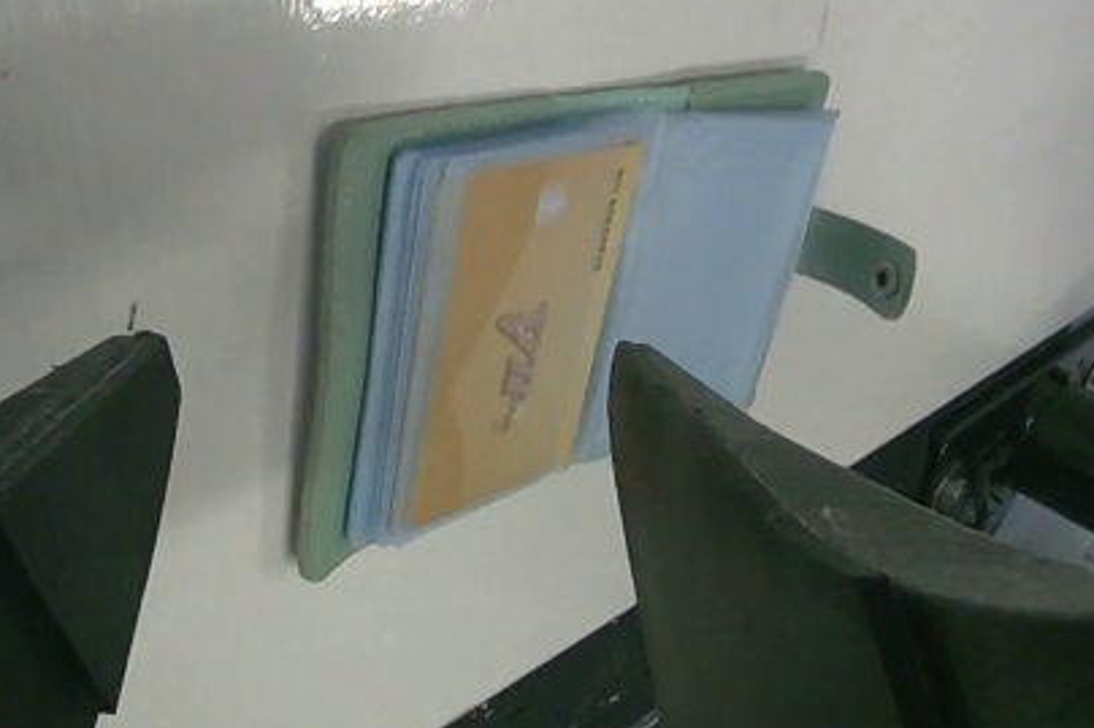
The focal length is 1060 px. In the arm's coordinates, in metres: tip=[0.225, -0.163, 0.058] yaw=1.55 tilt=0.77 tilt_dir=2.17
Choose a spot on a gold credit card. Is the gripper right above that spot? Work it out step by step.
Gold credit card: at (545, 220)
Where the gripper would land: (218, 225)
Gap right in the image ≈ 0.070 m
Gap up in the image ≈ -0.017 m
Image right, in the arm's axes = (cos(yaw), sin(yaw)) = (cos(1.55), sin(1.55)) = (0.021, 1.000)
Image up, in the arm's axes = (-sin(yaw), cos(yaw)) = (-1.000, 0.021)
Move = gap right * image right + gap up * image up = 0.070 * (0.021, 1.000) + (-0.017) * (-1.000, 0.021) = (0.018, 0.070) m
Target = tip + move = (0.225, -0.163) + (0.018, 0.070) = (0.243, -0.093) m
Distance to move = sqrt(0.018^2 + 0.070^2) = 0.072 m
Lined up (within 0.02 m)? 0.072 >= 0.02, so no
